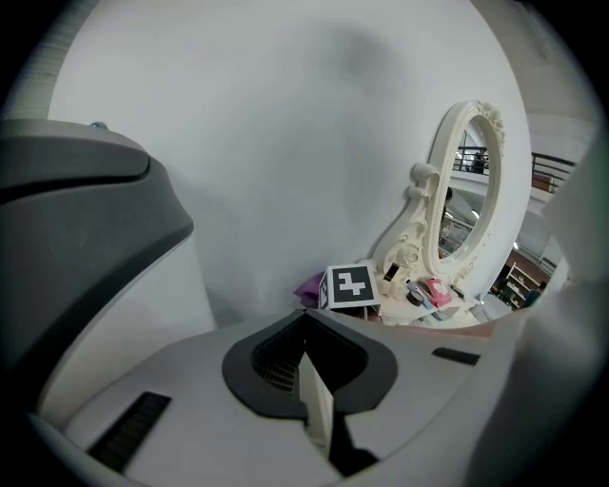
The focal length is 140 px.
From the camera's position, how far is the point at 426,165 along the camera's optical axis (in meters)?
0.260

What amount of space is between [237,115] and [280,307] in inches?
19.84

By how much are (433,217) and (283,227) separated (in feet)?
1.267

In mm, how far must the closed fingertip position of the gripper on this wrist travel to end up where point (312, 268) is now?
271

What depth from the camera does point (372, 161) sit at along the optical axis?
0.278 metres

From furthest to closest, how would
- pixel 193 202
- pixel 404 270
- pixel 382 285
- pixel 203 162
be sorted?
1. pixel 404 270
2. pixel 382 285
3. pixel 193 202
4. pixel 203 162

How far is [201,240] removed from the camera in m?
0.303

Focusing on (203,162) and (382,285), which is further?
(382,285)

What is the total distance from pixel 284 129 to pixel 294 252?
10.65 inches

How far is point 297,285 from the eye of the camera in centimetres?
39.8

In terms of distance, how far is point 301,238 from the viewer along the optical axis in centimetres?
33.9

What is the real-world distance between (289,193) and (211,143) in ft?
0.636

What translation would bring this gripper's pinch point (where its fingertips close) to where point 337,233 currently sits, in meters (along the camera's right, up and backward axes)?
(0.073, 0.075, -0.235)

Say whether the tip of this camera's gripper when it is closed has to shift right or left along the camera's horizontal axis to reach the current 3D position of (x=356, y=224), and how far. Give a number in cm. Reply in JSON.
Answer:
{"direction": "right", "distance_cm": 12.1}

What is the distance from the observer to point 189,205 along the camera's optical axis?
268 mm

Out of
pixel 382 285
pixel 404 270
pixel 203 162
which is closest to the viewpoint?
pixel 203 162

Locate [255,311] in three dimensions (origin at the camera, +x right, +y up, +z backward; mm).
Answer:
(-156, -223, -422)

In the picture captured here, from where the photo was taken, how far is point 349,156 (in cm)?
27.0

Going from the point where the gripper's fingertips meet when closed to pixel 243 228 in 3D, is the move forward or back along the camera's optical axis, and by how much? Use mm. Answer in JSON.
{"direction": "forward", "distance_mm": 199}

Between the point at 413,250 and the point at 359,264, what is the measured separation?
0.258 metres

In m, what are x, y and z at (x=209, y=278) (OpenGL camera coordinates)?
(-0.261, -0.100, -0.350)

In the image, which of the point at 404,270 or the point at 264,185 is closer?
the point at 264,185

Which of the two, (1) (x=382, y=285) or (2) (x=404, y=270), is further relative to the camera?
(2) (x=404, y=270)

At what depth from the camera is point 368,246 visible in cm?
37.2

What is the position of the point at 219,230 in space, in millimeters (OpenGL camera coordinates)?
(-195, 27, -303)

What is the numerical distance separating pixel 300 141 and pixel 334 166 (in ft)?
0.285

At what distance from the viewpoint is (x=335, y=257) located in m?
0.375
